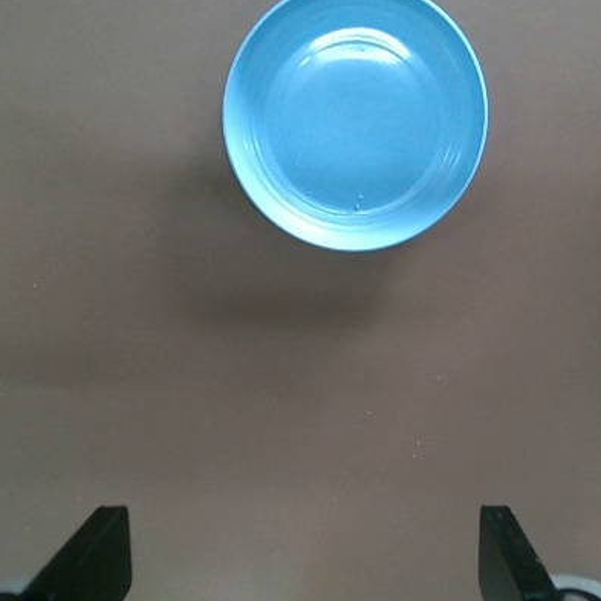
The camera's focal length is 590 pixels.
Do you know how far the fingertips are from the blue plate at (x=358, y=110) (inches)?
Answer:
14.2
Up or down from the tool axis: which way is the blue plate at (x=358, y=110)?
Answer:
up
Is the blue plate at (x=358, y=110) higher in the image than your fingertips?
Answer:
yes
